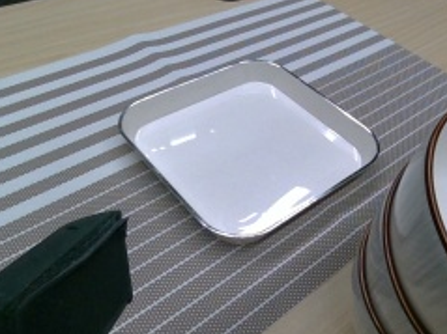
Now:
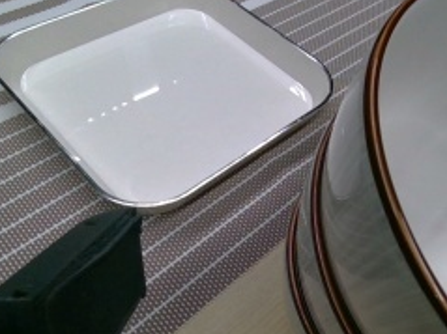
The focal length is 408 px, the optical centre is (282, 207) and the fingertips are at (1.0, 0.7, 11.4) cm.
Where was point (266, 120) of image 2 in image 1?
[326, 173]
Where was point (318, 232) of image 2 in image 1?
[390, 257]
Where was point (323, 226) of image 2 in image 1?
[393, 254]
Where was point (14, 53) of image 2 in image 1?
[134, 115]
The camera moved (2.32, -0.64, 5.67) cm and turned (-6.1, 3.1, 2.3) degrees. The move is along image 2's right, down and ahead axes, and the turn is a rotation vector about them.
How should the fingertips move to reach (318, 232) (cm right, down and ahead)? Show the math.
In image 1: (390, 257)
Lens distortion: small
Corrected for the turn = (390, 257) rotated by (6.1, -3.1, -2.3) degrees = (367, 209)
Parallax in x = 367 - 318 = 49 px
Pixels from centre = 367 - 282 = 85 px
Depth = (focal length × move right - pixels from centre × move ahead) / parallax = (408 × 2.32 - 85 × 5.67) / 49 = (946.56 - 481.95) / 49 = 464.61 / 49 = 9.5 cm
Right of the camera = (x - centre x) × depth / focal length = (318 - 282) × 9.5 / 408 = 0.8 cm
Down from the camera = (y - centre y) × depth / focal length = (232 - 207) × 9.5 / 408 = 0.6 cm
From the fingertips = (right, down, depth) - fingertips = (0.8, 0.6, 9.5) - (1.0, 0.7, 11.4) = (-0.2, -0.1, -1.9) cm
Between the fingers? yes
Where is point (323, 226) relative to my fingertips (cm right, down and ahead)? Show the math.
In image 1: (393, 254)
Lens distortion: small
Corrected for the turn = (393, 254) rotated by (6.1, -3.1, -2.3) degrees = (370, 206)
Parallax in x = 370 - 323 = 47 px
Pixels from centre = 370 - 282 = 88 px
Depth = (focal length × move right - pixels from centre × move ahead) / parallax = (408 × 2.32 - 88 × 5.67) / 47 = (946.56 - 498.96) / 47 = 447.6 / 47 = 9.5 cm
Right of the camera = (x - centre x) × depth / focal length = (323 - 282) × 9.5 / 408 = 1.0 cm
Down from the camera = (y - centre y) × depth / focal length = (226 - 207) × 9.5 / 408 = 0.4 cm
From the fingertips = (right, down, depth) - fingertips = (1.0, 0.4, 9.5) - (1.0, 0.7, 11.4) = (0.0, -0.3, -1.9) cm
Between the fingers? yes
